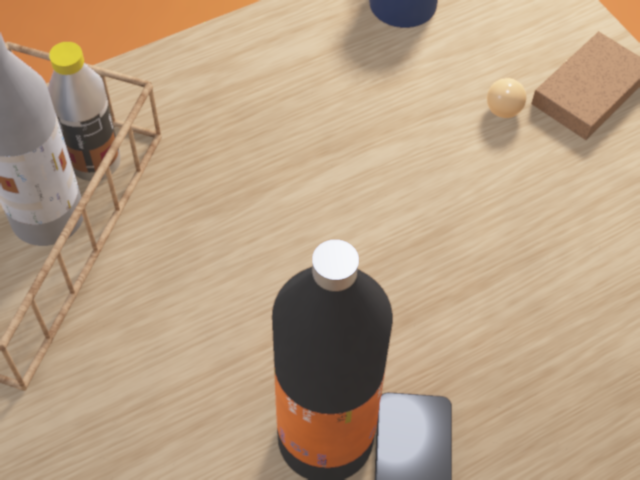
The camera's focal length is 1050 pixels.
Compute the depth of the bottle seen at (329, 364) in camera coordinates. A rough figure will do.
Around 732 millimeters.

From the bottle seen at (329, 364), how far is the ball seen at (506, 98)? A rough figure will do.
Around 498 millimeters.

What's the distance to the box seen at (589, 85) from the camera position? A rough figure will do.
Roughly 1152 millimeters.

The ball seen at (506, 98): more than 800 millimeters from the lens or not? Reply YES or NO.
YES.

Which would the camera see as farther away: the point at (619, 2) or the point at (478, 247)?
The point at (619, 2) is the farther one.

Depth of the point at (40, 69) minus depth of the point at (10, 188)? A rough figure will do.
by 1165 millimeters

